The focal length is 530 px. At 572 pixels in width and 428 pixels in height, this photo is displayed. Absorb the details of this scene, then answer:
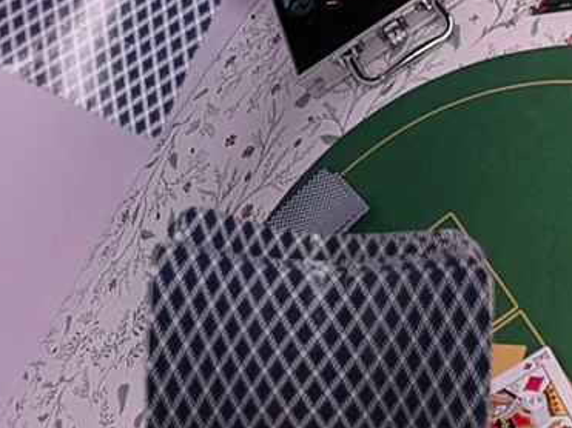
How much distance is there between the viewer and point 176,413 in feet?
0.23

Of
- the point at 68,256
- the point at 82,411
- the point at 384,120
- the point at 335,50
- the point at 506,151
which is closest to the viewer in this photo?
the point at 506,151

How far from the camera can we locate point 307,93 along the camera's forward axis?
0.50m

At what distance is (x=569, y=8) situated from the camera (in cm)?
36.1

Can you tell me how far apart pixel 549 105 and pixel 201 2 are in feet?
1.03

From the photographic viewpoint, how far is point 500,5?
410 mm

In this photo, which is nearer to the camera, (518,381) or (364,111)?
(518,381)

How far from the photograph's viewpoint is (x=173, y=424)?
0.07m

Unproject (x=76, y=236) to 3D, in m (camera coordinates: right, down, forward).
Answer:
(-0.262, 0.032, 0.625)

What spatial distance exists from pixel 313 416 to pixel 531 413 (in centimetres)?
24.2

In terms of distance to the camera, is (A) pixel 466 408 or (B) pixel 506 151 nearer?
(A) pixel 466 408

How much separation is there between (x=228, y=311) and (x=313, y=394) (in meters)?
0.02

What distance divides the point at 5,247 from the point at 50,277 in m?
0.07

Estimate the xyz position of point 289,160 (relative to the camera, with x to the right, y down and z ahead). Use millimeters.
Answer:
(3, -50, 488)

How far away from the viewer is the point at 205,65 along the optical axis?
0.68 metres

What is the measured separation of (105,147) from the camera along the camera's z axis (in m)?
0.62

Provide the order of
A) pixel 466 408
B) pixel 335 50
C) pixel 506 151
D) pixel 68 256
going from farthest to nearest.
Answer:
pixel 68 256 → pixel 335 50 → pixel 506 151 → pixel 466 408

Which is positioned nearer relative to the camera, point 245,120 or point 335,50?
point 335,50

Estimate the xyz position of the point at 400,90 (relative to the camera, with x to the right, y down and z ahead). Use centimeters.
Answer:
(9.9, -10.7, 44.1)

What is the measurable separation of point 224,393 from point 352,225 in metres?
0.34

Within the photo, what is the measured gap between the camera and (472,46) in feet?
1.35

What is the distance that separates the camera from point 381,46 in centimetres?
46.4

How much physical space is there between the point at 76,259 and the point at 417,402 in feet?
2.08
